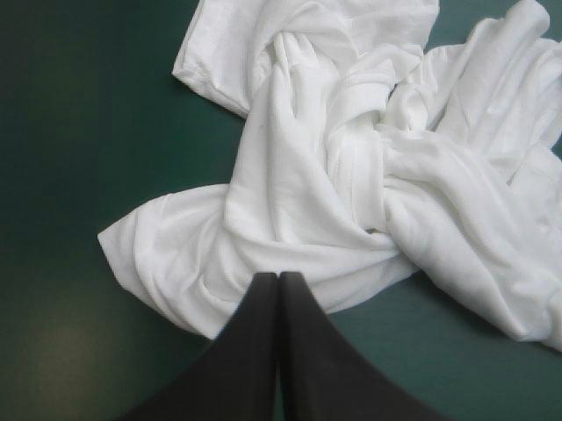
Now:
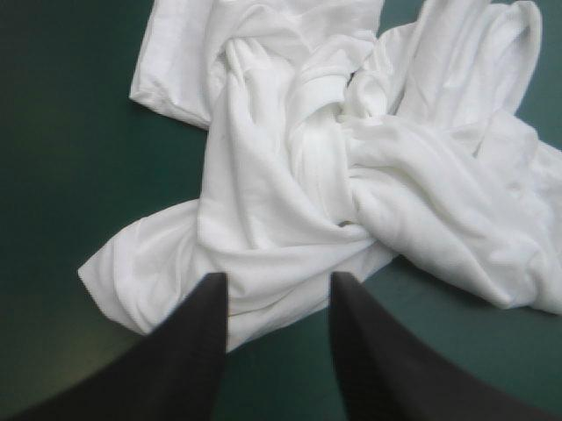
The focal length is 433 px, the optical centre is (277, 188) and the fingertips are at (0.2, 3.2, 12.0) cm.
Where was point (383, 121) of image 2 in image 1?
[423, 136]
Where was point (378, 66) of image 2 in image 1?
[423, 81]
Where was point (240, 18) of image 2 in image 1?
[293, 13]
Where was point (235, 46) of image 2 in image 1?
[284, 40]
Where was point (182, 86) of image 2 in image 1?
[224, 70]
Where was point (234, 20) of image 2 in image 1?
[287, 14]
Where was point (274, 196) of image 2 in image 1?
[307, 192]
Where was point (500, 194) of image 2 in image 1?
[529, 226]
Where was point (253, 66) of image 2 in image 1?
[300, 61]
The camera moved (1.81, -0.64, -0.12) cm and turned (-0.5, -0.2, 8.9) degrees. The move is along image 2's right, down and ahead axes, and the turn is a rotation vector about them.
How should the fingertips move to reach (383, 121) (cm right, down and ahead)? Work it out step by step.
Match in image 1: (423, 136)
Lens distortion: small
Without the rotation = (423, 136) rotated by (0.5, 0.2, -8.9) degrees = (415, 110)
Parallax in x = 415 - 383 = 32 px
Pixels from centre = 415 - 277 = 138 px
Depth = (focal length * move right - pixels from centre * move ahead) / parallax = (433 * 1.81 - 138 * (-0.12)) / 32 = (783.73 - (-16.56)) / 32 = 800.29 / 32 = 25.0 cm
Right of the camera = (x - centre x) * depth / focal length = (383 - 277) * 25.0 / 433 = 6.1 cm
Down from the camera = (y - centre y) * depth / focal length = (121 - 188) * 25.0 / 433 = -3.9 cm
From the fingertips = (right, down, depth) - fingertips = (6.1, -3.9, 25.0) - (0.2, 3.2, 12.0) = (5.9, -7.1, 13.0) cm
Between the fingers? no
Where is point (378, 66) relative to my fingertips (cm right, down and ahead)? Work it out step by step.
Match in image 1: (423, 81)
Lens distortion: small
Without the rotation = (423, 81) rotated by (0.5, 0.2, -8.9) degrees = (406, 55)
Parallax in x = 406 - 378 = 28 px
Pixels from centre = 406 - 277 = 129 px
Depth = (focal length * move right - pixels from centre * move ahead) / parallax = (433 * 1.81 - 129 * (-0.12)) / 28 = (783.73 - (-15.48)) / 28 = 799.21 / 28 = 28.5 cm
Right of the camera = (x - centre x) * depth / focal length = (378 - 277) * 28.5 / 433 = 6.6 cm
Down from the camera = (y - centre y) * depth / focal length = (66 - 188) * 28.5 / 433 = -8.0 cm
From the fingertips = (right, down, depth) - fingertips = (6.6, -8.0, 28.5) - (0.2, 3.2, 12.0) = (6.4, -11.2, 16.5) cm
Between the fingers? no
